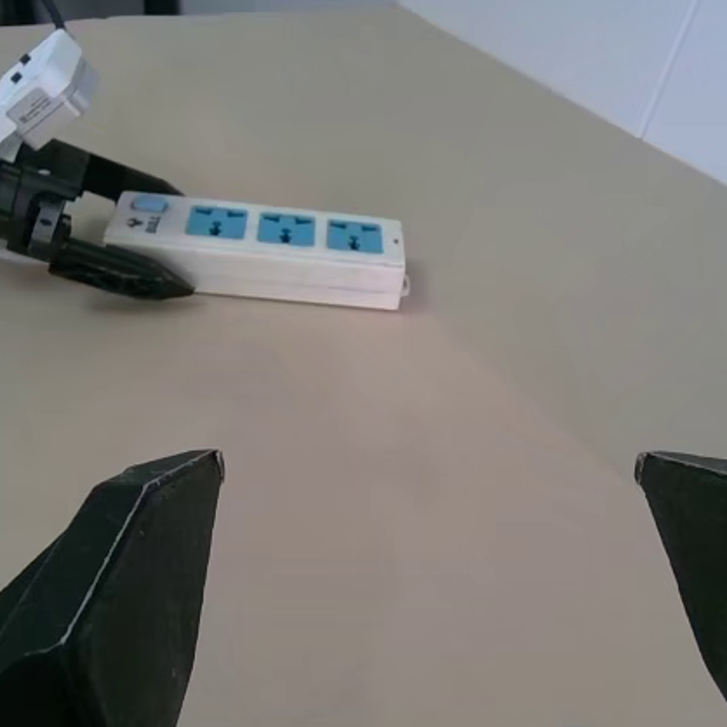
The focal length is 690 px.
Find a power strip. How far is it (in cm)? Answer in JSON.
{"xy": [239, 249], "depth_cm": 39.3}
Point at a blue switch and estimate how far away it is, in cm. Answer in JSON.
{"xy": [146, 202], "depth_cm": 40.8}
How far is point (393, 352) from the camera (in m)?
0.416
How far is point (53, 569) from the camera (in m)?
0.064
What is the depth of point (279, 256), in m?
0.398
